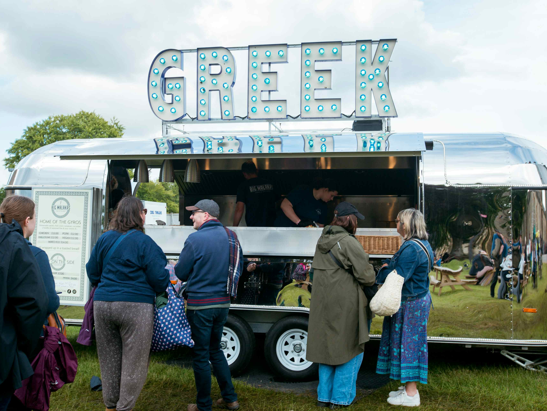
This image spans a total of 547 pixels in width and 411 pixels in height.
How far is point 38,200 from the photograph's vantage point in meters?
5.05

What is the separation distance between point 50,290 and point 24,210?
1.81 feet

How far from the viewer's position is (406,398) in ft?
12.6

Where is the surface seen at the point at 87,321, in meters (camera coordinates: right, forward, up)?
(-1.42, 3.51, -0.88)

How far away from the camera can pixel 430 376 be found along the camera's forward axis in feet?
15.1

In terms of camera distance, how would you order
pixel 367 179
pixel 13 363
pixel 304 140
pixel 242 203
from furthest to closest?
pixel 367 179
pixel 242 203
pixel 304 140
pixel 13 363

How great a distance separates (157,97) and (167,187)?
4098cm

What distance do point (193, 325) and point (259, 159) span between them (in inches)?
146

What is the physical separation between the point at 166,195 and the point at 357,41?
41.5 metres

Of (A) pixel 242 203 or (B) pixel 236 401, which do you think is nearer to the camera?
(B) pixel 236 401

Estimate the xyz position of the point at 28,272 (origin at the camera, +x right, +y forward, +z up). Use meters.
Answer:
(-0.98, 1.83, -0.27)

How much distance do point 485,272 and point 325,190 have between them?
7.29 ft

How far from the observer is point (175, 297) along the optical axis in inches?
136

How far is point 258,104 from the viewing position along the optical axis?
6.45 m

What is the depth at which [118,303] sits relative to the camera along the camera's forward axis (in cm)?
316

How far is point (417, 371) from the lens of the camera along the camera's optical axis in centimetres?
377

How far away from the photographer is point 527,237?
13.8 ft

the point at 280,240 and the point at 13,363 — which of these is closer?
the point at 13,363

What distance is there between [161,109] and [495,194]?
4472 millimetres

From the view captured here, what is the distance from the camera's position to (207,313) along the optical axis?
3.50 meters

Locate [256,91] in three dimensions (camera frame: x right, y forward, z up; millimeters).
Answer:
(-246, 6515, 1617)

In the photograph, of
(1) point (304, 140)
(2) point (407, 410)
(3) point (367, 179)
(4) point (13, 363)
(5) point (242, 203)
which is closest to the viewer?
(4) point (13, 363)

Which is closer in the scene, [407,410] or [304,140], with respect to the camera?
[407,410]
